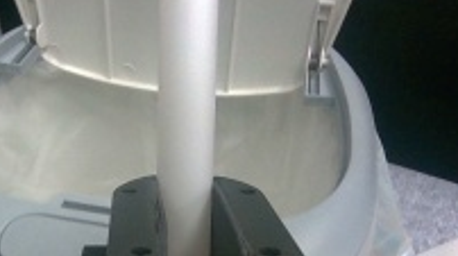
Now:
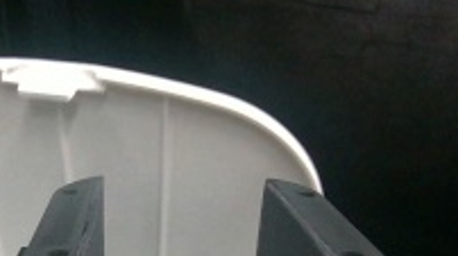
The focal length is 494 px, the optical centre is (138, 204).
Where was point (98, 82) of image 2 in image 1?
out of view
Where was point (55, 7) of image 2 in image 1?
out of view
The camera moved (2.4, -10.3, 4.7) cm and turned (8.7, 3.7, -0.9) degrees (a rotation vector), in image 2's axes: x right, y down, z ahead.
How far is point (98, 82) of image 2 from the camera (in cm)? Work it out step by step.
Match in image 1: out of view, so can't triangulate
Estimated depth ≈ 13.9 cm
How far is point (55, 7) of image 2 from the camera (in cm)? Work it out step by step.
Match in image 1: out of view, so can't triangulate
Estimated depth ≈ 120.0 cm
